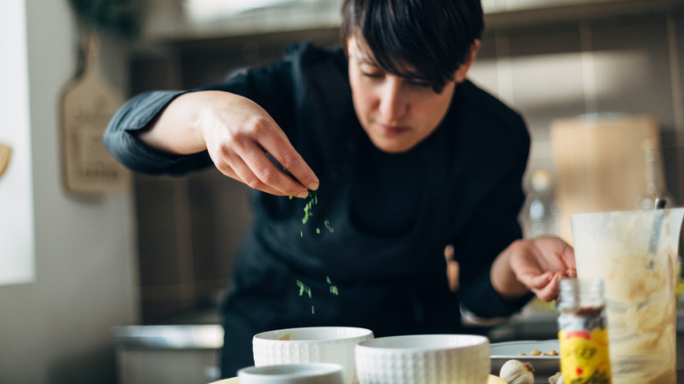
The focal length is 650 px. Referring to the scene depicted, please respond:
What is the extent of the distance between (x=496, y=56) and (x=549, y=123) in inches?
12.3

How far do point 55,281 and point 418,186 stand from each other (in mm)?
1138

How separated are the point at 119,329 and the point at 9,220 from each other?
44 cm

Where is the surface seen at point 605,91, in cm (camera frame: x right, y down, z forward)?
(94, -36, 230)

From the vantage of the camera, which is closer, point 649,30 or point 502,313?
point 502,313

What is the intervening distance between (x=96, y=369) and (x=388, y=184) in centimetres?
124

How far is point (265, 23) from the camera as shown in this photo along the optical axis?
7.07 ft

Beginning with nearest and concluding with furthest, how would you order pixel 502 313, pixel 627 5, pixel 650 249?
pixel 650 249 < pixel 502 313 < pixel 627 5

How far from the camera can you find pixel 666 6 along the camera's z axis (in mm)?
2201

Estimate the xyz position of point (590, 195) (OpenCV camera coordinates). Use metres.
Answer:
(0.83, 0.01, 2.17)

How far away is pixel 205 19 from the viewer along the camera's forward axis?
2.17 meters

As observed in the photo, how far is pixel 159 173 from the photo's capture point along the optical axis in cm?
98

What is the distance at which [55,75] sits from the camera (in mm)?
1819

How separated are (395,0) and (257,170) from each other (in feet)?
1.03

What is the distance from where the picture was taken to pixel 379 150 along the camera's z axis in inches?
46.5

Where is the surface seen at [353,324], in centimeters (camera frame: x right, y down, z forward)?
(2, 25, 120)

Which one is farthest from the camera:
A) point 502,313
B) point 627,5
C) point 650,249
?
point 627,5

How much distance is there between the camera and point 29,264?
168 centimetres

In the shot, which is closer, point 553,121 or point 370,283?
point 370,283

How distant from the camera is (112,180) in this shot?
2.03 m

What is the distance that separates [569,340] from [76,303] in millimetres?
1670

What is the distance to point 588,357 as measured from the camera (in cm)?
50

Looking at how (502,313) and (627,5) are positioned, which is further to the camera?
(627,5)
